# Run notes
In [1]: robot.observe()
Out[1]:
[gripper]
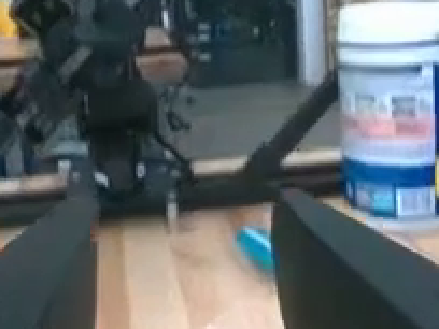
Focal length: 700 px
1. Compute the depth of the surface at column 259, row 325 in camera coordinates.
0.541 metres
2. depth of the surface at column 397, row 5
0.658 metres
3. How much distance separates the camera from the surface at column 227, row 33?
5.108 metres
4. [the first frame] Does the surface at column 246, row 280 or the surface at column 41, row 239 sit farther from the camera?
the surface at column 246, row 280
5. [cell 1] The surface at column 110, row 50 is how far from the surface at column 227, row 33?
4.608 metres
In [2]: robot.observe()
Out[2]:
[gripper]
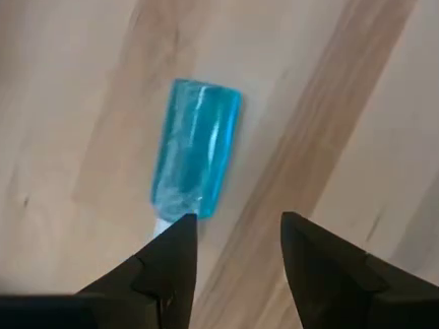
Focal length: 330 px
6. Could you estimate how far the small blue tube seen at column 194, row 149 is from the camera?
0.162 metres
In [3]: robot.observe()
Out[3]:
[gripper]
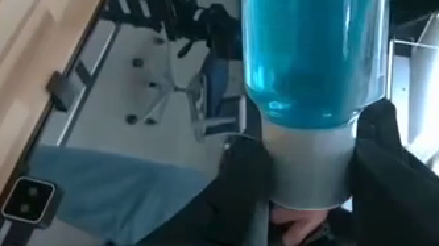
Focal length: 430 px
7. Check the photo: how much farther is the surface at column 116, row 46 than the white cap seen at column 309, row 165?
2.565 metres
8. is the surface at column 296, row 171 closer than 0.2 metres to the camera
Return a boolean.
true
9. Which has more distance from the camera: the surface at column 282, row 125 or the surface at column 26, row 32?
the surface at column 26, row 32
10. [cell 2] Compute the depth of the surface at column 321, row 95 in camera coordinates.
0.162 metres
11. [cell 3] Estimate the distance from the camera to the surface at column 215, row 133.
3.050 metres
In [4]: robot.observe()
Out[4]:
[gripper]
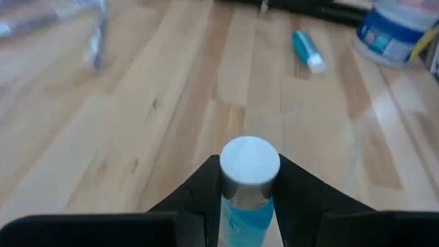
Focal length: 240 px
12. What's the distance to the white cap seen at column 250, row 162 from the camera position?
0.086 metres
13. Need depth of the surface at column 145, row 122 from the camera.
0.250 metres
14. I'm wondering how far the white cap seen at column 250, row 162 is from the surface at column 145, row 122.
0.186 metres
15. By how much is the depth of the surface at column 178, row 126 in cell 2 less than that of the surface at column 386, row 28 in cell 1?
0.482 metres
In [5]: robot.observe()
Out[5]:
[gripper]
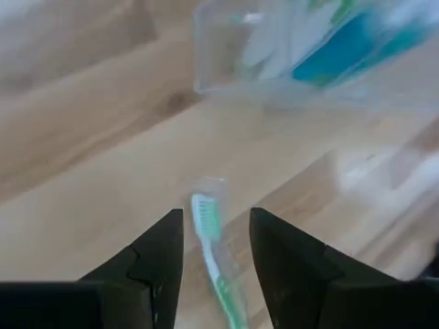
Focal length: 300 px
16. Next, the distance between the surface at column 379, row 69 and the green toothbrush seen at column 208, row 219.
0.215 metres
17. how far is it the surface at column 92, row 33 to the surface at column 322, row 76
0.152 metres
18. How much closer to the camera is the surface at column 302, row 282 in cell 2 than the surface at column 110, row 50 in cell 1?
0.498 metres
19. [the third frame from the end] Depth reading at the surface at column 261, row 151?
0.098 metres
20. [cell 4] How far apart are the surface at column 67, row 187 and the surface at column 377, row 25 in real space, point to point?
0.469 metres
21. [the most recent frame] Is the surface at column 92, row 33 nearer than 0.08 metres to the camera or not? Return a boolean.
false
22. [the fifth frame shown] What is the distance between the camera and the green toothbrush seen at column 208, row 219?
0.204 metres
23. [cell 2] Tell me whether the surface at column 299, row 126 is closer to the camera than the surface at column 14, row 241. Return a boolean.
true
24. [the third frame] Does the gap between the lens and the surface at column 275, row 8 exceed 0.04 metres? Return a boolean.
true
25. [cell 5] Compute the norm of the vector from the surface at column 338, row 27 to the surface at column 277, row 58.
0.045 metres
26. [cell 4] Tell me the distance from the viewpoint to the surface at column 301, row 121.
0.282 metres
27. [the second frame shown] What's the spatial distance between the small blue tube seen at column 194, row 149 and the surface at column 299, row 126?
0.054 metres
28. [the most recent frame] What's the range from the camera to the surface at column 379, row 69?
0.286 metres
